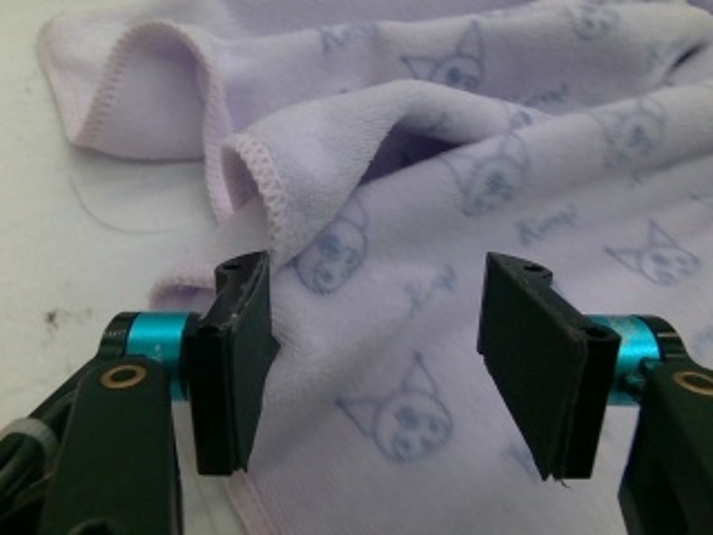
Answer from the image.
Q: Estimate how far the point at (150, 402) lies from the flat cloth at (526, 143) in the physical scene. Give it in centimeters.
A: Roughly 10.9 centimeters.
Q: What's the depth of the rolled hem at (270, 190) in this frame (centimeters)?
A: Roughly 10.0 centimeters.
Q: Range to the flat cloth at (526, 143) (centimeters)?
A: Roughly 12.7 centimeters.
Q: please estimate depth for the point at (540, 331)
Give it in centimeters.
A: Roughly 7.5 centimeters.
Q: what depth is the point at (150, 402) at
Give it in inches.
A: Roughly 2.3 inches.
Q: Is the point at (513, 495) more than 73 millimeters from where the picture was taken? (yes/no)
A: Yes.
